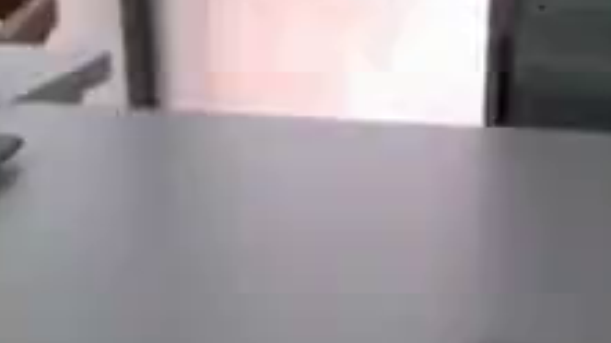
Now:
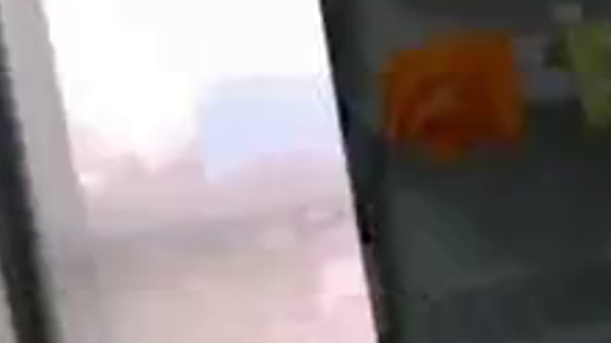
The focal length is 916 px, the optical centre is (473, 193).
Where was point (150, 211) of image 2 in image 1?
out of view
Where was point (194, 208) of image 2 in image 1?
out of view
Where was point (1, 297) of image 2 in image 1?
out of view
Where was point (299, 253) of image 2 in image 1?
out of view
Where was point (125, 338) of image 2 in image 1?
out of view
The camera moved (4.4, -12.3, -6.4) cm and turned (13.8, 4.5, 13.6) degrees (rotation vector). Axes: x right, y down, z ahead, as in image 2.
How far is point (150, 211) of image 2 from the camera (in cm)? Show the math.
Same point in image 1: out of view, so can't triangulate
Depth by eye ≈ 176.6 cm
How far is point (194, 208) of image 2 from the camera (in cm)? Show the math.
Same point in image 1: out of view, so can't triangulate
Depth by eye ≈ 176.7 cm
